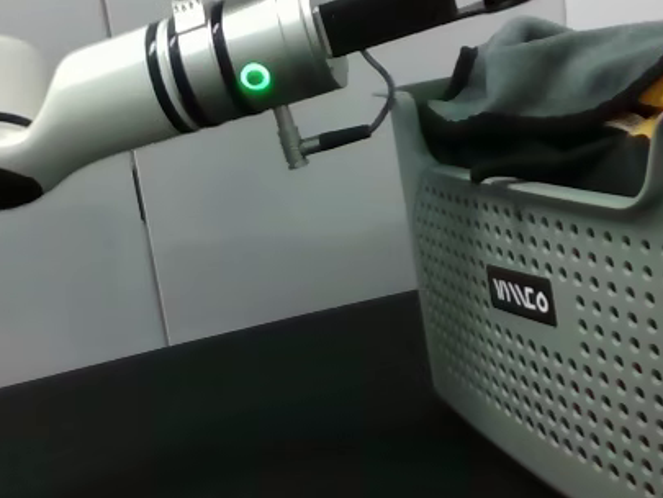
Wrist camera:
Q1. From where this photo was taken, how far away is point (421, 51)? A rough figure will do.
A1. Roughly 83 cm.

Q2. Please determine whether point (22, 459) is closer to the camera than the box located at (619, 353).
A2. Nope.

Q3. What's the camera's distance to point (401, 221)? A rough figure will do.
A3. Roughly 84 cm.

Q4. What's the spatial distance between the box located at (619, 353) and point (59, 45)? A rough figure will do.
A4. Roughly 48 cm.

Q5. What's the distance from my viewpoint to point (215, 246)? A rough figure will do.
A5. Roughly 79 cm.

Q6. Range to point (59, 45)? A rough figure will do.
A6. Roughly 72 cm.

